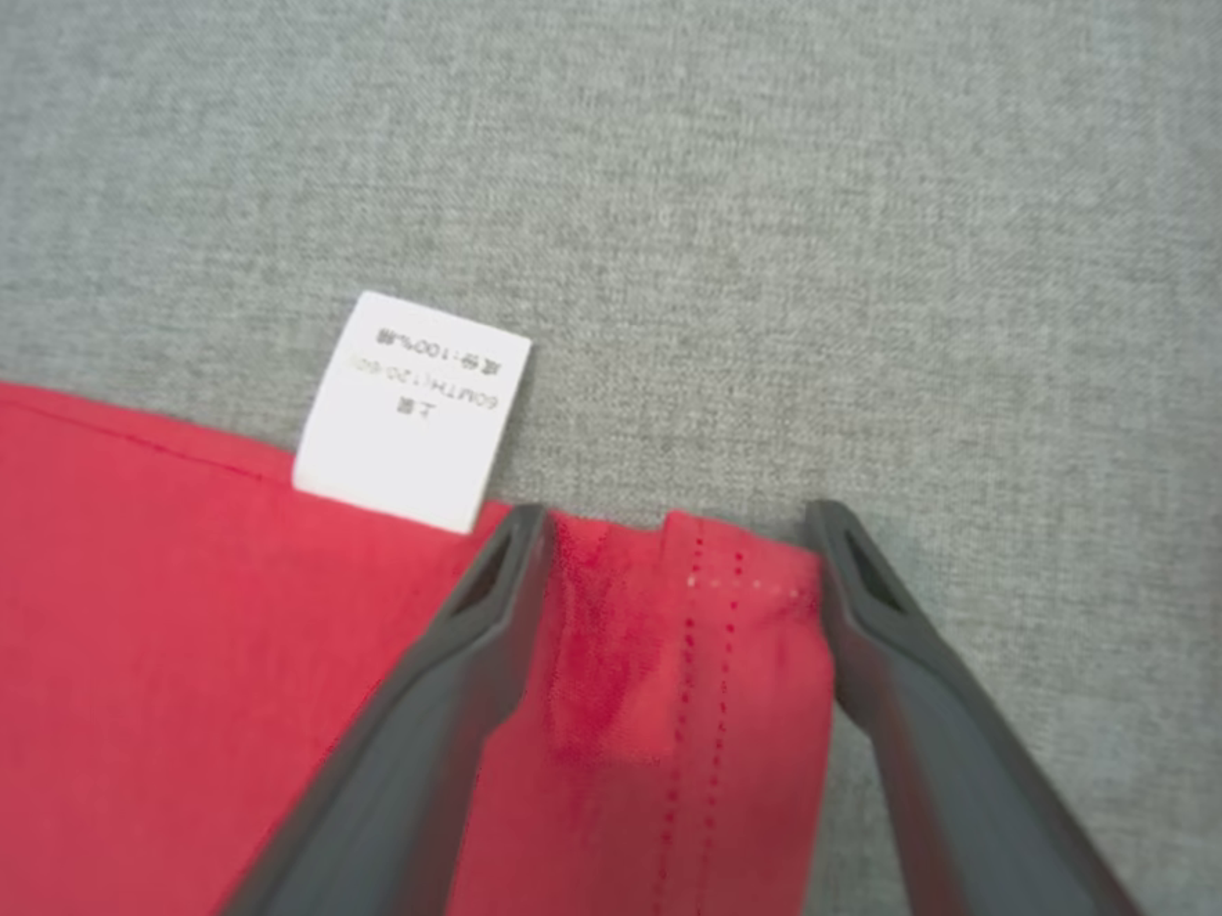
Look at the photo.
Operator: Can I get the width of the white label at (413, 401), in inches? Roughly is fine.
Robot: about 1in
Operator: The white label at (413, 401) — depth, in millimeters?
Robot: about 100mm
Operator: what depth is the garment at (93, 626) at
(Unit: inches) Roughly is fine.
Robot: about 4in
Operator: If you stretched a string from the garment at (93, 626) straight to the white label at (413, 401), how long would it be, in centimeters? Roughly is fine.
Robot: about 6cm
